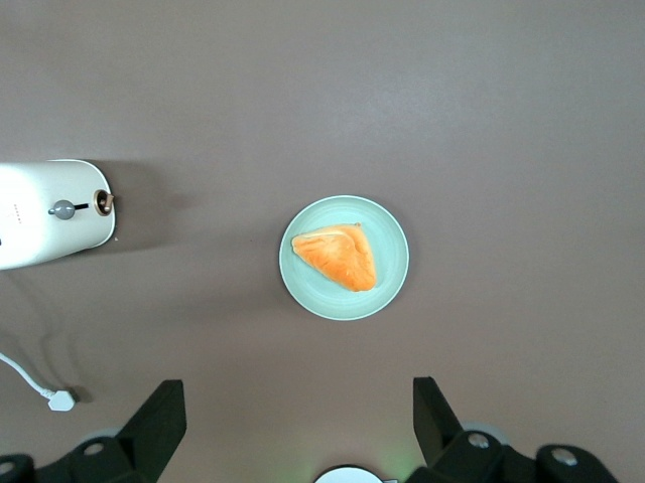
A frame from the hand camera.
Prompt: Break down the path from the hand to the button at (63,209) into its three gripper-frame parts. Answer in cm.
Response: Left 31.1 cm, up 5.2 cm, forward 32.0 cm.

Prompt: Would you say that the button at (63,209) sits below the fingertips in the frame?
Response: No.

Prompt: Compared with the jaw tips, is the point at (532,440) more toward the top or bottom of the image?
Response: Bottom.

